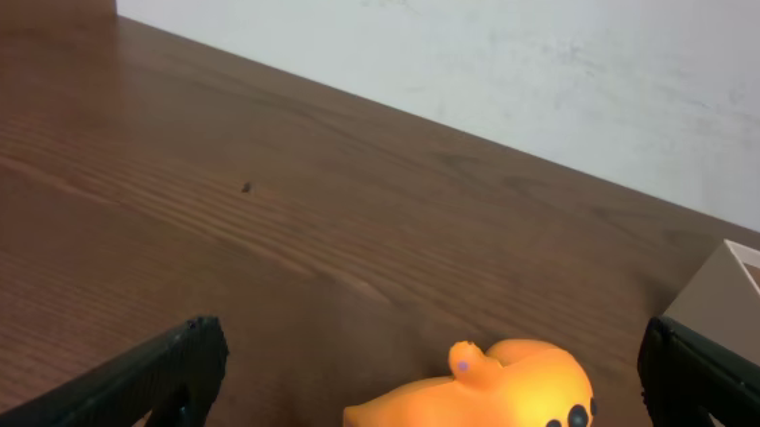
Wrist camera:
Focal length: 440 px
Q: Could you tell me how far to the left or right the toy is from the fingers (cm)? Reply in plain English.
A: Close to 4.6 centimetres right.
Q: Along the approach vector, what's the offset from the TCP to the toy (cm)? Reply in plain English.
A: 7.5 centimetres ahead.
Q: In the wrist camera's image, what's the vertical gap between the toy and the gripper's pointing direction (cm)? Reply in plain English.
A: Just 10.8 centimetres down.
